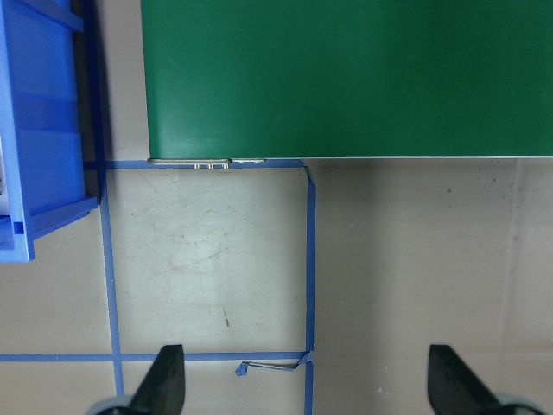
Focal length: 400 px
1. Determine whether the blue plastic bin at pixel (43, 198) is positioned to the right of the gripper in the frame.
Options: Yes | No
No
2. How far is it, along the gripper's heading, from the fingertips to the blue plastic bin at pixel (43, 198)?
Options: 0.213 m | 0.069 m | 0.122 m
0.213 m
